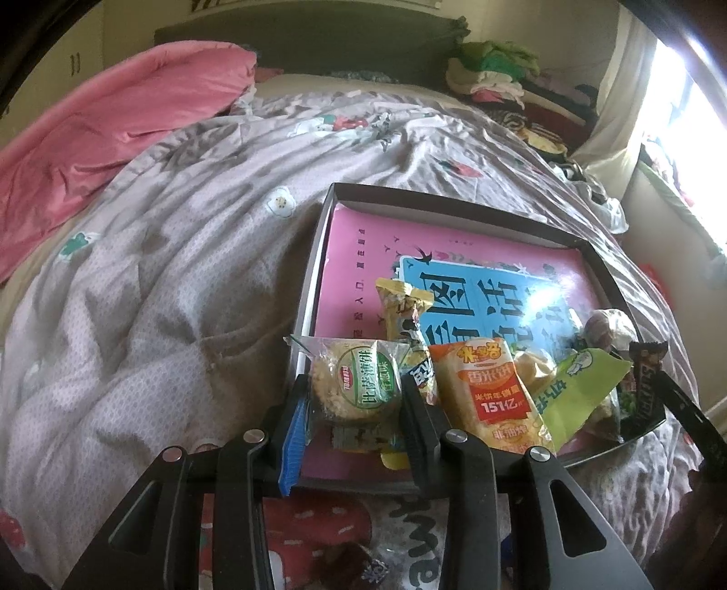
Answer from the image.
Q: What distance separates the surface at (148,407) from the camera in millimetres? Answer in JSON.
A: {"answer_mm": 119}
Q: Depth-wise, the surface at (365,489) or the surface at (359,96): which comes first? Answer in JSON.
A: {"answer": "surface at (365,489)"}
Q: So how far away from us is the surface at (520,170) in this picture in millimetres? Answer in JSON.
A: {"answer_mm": 452}
Q: Would the surface at (161,432) be farther from the viewpoint than the surface at (354,180)? Answer in JSON.
A: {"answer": false}
